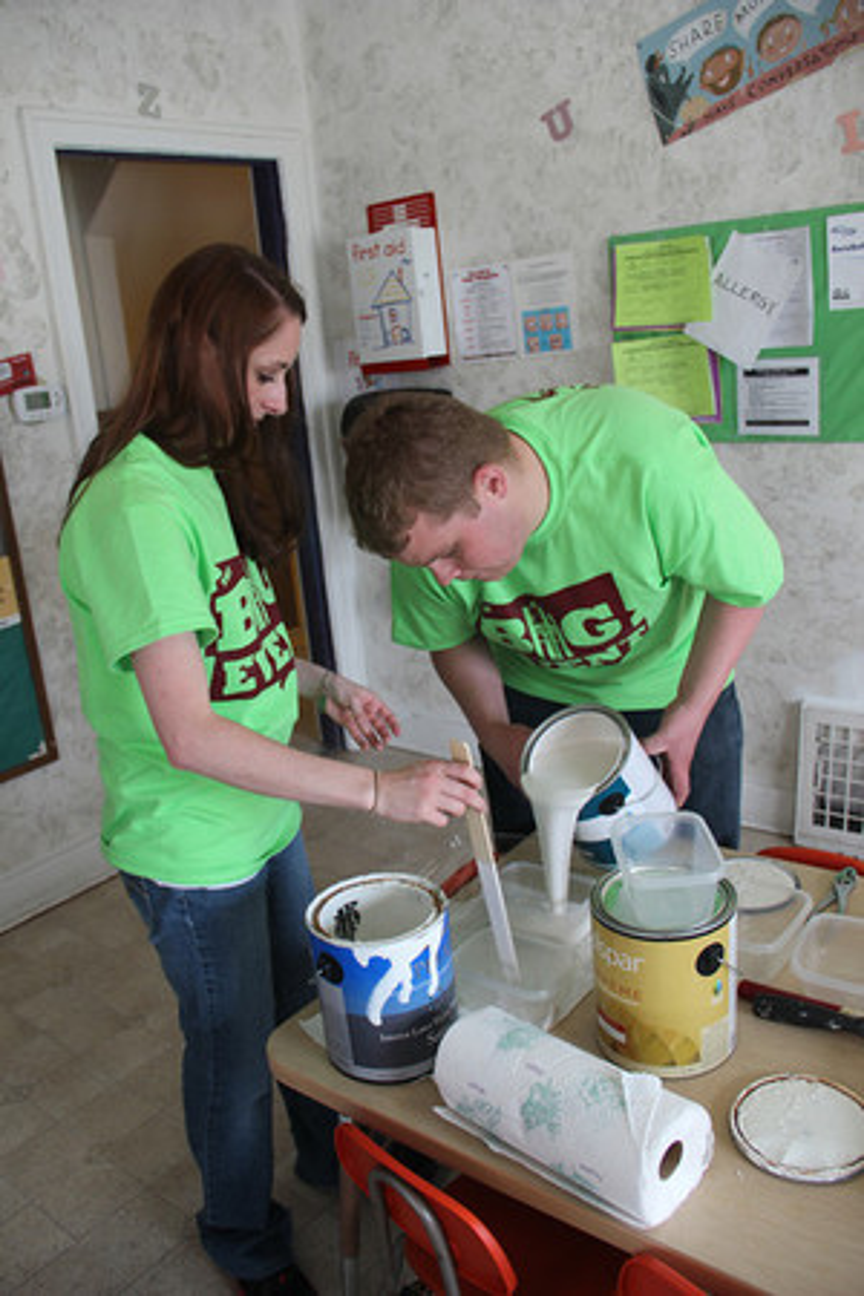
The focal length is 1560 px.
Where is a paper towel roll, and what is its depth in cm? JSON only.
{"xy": [574, 1116], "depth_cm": 149.0}
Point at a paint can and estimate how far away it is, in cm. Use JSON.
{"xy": [384, 974], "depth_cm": 160.6}
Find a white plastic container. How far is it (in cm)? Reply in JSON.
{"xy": [534, 948], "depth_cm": 184.4}
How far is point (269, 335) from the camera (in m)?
1.911
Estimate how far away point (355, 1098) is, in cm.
167.0
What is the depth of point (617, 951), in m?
1.594
